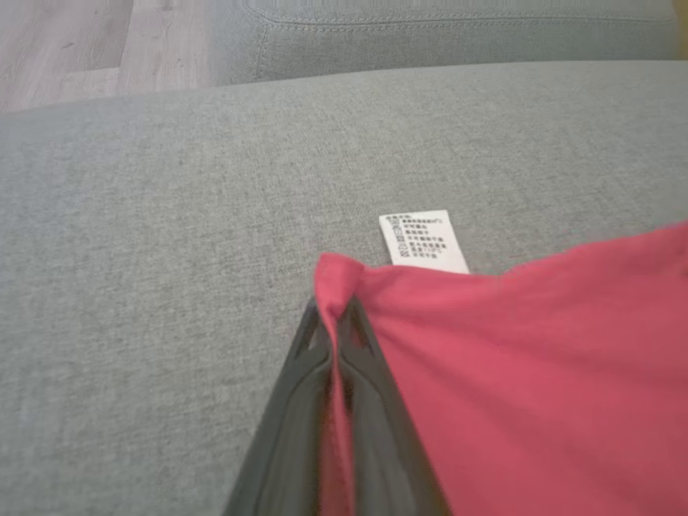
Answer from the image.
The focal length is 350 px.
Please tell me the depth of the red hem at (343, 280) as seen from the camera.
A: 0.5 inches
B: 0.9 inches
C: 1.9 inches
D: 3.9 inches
D

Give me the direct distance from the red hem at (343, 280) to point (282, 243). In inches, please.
1.2 inches

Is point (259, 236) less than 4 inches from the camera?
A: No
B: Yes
A

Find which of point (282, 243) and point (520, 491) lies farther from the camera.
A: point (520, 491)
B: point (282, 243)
B

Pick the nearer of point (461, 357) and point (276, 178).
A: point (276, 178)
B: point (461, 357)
B

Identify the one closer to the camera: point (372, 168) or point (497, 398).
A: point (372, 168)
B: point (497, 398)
B

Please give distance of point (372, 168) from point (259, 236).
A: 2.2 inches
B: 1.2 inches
A

